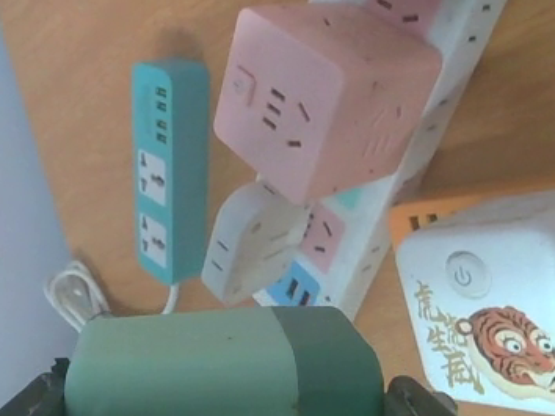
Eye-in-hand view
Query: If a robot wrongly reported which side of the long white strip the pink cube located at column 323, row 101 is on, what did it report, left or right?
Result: right
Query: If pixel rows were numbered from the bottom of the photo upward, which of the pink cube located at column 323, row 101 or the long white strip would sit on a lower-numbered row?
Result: the pink cube
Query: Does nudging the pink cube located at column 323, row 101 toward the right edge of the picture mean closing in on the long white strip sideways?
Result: yes
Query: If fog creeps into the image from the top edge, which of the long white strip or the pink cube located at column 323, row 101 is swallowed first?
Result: the long white strip
